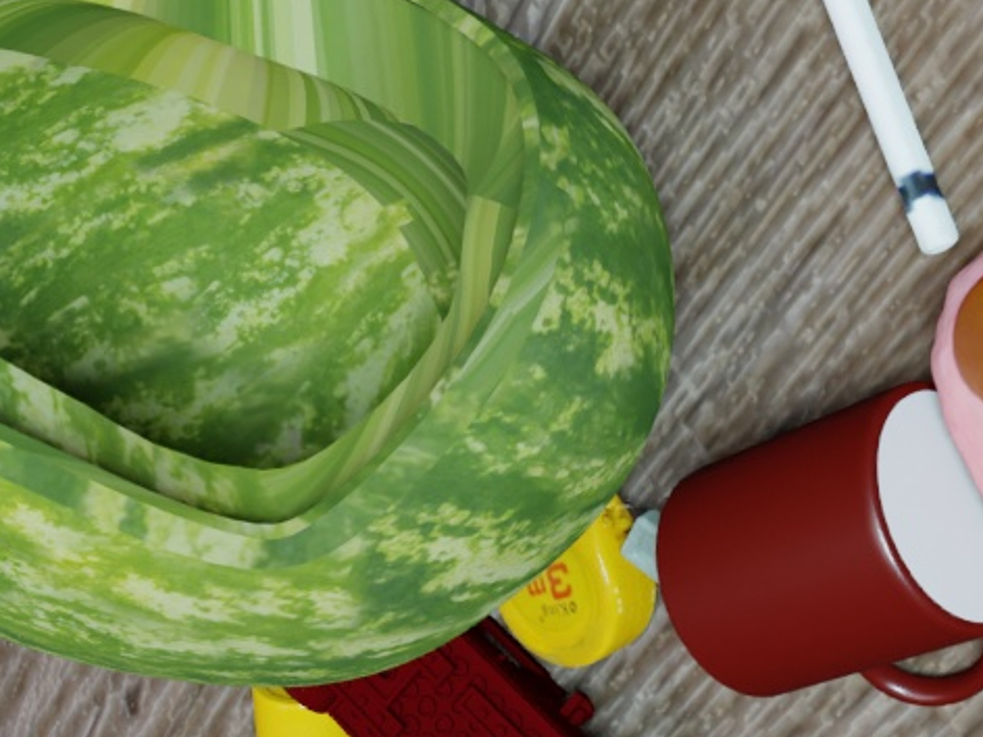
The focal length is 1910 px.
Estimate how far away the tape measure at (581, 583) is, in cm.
65.6
